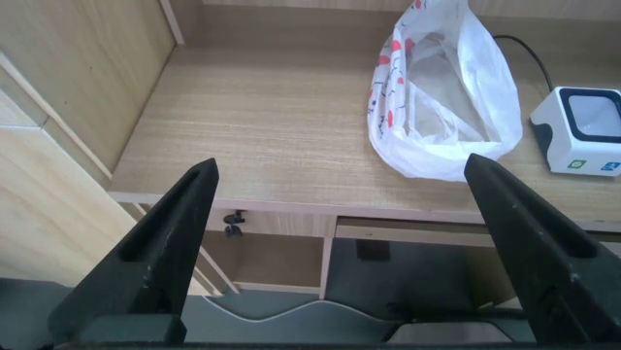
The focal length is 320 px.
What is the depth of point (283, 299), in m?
1.042
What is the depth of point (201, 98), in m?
0.520
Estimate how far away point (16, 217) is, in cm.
55.0
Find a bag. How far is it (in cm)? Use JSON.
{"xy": [441, 92], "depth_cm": 52.2}
